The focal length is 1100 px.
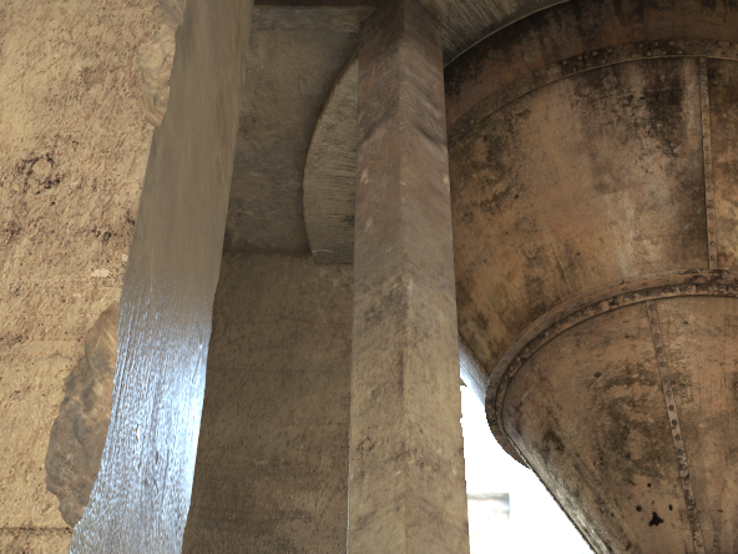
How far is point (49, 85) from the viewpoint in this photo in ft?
9.69

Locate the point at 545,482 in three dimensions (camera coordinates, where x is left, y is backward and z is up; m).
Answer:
(-0.95, -5.80, -1.10)

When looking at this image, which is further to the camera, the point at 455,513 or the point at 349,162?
the point at 349,162

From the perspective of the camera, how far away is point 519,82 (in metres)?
5.87

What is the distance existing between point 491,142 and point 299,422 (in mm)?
1993

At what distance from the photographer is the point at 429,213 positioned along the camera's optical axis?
4.81 meters

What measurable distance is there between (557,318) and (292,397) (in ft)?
6.13

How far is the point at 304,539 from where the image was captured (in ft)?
19.5

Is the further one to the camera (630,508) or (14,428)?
(630,508)

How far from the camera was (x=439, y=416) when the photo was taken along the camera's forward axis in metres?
4.09

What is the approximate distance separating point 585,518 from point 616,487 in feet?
1.02

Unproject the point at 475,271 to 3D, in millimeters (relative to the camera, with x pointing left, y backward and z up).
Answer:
(-583, -5972, 29)

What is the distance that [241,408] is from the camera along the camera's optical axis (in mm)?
6557

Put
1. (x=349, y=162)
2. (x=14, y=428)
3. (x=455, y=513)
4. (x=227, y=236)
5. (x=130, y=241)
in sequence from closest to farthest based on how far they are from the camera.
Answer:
(x=14, y=428) < (x=130, y=241) < (x=455, y=513) < (x=349, y=162) < (x=227, y=236)

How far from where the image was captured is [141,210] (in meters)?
2.69

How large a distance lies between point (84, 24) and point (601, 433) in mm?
3252

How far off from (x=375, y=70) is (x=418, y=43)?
0.91ft

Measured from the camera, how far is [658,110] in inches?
220

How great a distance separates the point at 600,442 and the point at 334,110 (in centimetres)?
248

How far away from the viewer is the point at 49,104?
2902 millimetres

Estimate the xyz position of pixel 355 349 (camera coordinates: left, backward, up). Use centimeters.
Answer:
(5, -441, -30)

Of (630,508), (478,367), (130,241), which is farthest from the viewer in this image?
(478,367)
